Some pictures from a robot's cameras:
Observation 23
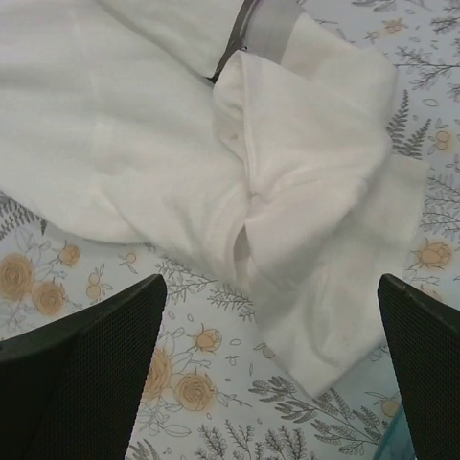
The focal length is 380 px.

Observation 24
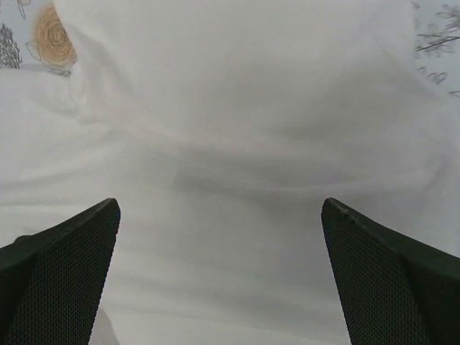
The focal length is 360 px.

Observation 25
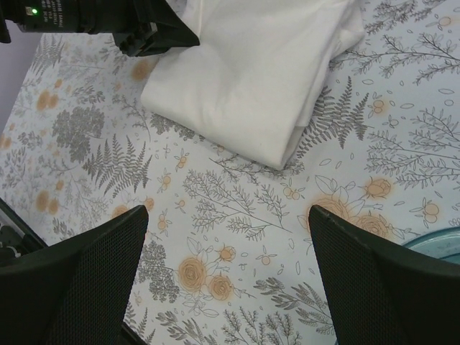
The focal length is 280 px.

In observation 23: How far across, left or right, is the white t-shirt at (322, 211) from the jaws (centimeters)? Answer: right 2.9 centimeters
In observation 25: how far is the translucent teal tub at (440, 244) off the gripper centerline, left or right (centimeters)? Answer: right 12.8 centimeters
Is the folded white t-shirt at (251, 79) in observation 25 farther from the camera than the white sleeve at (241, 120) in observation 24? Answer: yes
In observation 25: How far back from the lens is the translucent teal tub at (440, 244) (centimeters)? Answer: 16.8 centimeters
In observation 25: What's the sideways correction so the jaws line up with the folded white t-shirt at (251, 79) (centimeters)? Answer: right 2.3 centimeters
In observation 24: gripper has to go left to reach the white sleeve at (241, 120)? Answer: no
